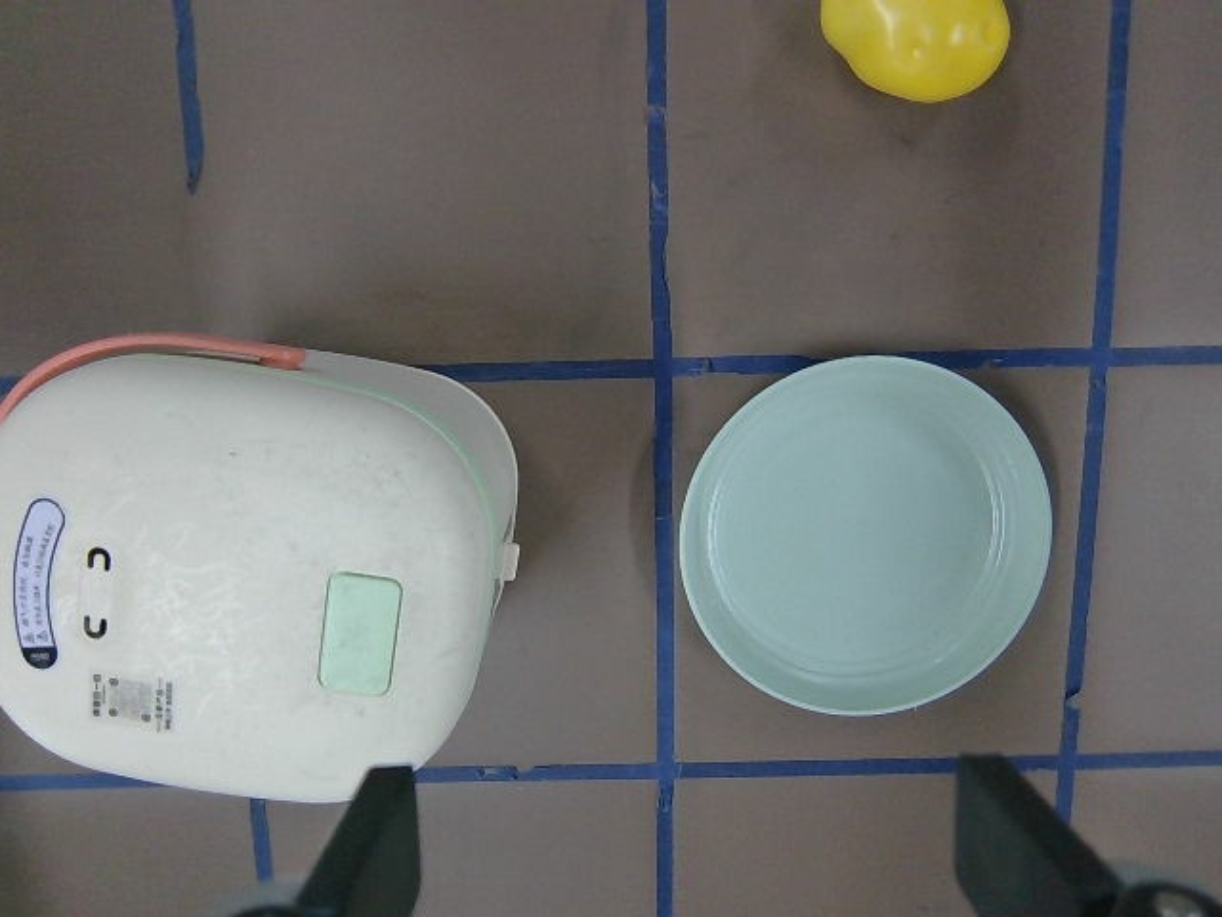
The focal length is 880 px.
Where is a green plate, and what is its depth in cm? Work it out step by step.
Position in the image: (867, 524)
Edge pixels: (680, 535), (1051, 535)
Size in the image = 1051 - 680 = 371 px
True size: about 20.2 cm
Depth = focal length * true size / size in the image = 880 * 20.2 / 371 = 47.9 cm
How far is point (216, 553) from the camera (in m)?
0.31
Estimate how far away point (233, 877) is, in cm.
54.1
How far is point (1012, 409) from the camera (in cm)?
48.6
